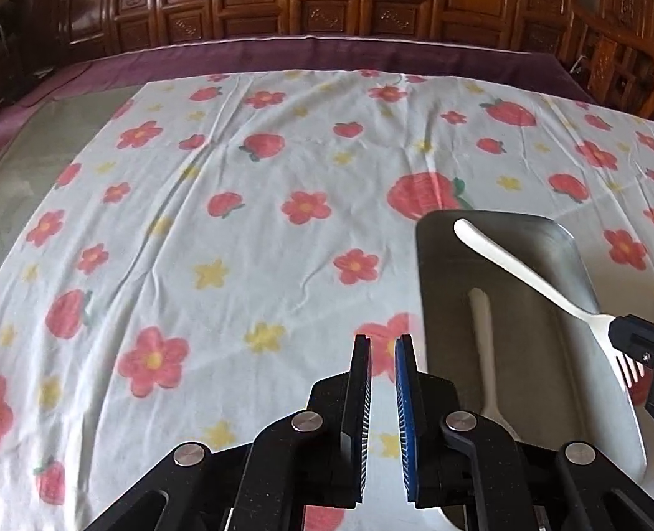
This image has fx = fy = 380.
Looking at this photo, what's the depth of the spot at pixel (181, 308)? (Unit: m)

approximately 0.275 m

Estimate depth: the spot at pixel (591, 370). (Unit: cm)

approximately 20.0 cm

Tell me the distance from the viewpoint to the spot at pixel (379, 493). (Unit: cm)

approximately 18.8 cm

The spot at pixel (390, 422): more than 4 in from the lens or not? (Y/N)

Y

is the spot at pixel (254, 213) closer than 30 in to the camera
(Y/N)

Y

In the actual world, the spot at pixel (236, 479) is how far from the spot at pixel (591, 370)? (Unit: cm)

approximately 23.1 cm

